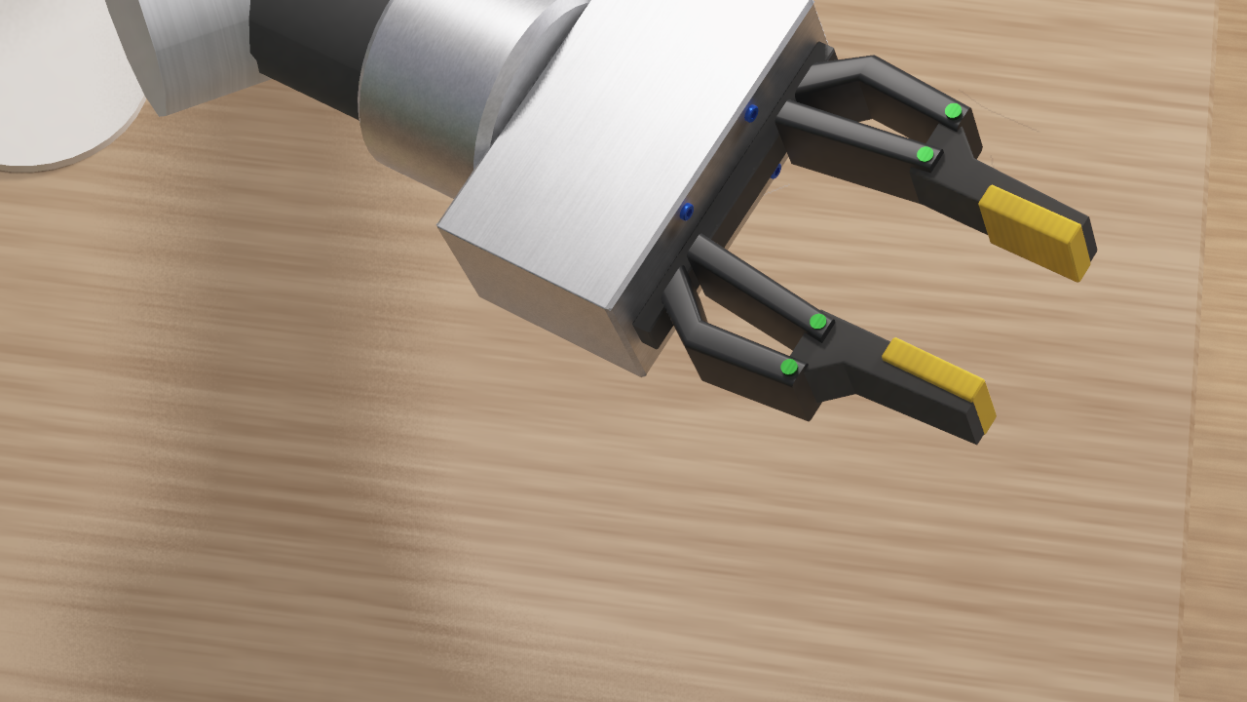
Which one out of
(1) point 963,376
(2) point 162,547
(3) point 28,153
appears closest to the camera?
(1) point 963,376

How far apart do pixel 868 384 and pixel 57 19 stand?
1.671 ft

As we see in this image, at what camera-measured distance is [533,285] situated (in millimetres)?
953

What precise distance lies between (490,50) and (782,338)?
4.51 inches

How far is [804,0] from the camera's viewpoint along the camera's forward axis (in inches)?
37.84

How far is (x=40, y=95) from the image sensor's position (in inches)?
51.54

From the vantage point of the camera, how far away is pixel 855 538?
121.4 cm

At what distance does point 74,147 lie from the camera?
1296mm

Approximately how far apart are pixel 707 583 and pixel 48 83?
1.070 ft

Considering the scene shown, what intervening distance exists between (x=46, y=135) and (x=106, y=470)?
0.148 meters

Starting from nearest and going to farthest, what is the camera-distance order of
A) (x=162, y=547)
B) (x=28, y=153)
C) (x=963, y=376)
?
(x=963, y=376) → (x=162, y=547) → (x=28, y=153)

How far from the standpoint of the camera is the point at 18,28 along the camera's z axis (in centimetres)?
132.6

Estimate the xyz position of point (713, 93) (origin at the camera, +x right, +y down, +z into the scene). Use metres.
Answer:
(0.025, -0.071, 0.955)

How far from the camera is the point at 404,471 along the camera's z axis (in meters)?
1.227

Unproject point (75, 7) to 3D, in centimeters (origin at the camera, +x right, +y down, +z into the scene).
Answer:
(-21.1, -13.2, 133.2)

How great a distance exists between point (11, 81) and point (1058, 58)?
1.312 ft

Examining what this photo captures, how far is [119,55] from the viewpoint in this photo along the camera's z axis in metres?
1.320

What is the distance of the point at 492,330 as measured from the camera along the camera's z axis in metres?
1.259

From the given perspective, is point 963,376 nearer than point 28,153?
Yes

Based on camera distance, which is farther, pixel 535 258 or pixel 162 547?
pixel 162 547

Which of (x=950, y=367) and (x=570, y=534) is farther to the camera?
(x=570, y=534)

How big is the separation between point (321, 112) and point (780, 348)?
201 mm

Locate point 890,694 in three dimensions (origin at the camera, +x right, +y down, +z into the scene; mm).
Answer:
(91, 117, 1181)
